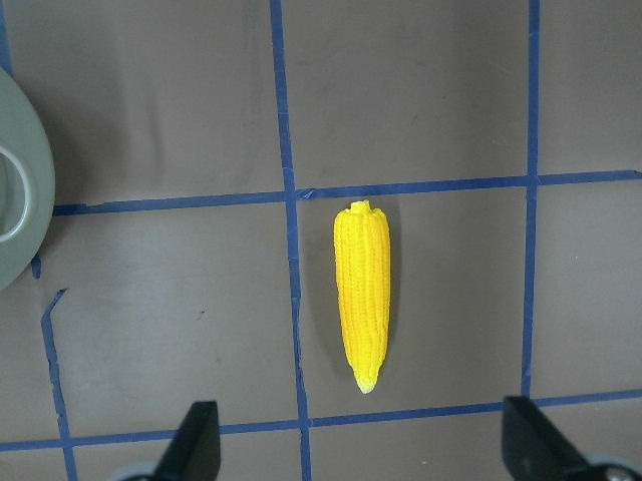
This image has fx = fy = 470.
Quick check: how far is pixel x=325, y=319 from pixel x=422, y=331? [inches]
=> 4.1 in
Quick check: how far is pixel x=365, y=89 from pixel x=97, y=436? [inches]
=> 17.6 in
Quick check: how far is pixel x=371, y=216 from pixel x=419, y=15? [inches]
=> 7.5 in
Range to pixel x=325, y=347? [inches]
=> 19.1 in
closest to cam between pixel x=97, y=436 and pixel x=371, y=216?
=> Pixel x=371, y=216
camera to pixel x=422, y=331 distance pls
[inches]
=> 19.2 in
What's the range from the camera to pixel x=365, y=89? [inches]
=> 17.1 in
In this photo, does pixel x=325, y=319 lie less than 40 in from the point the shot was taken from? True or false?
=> True
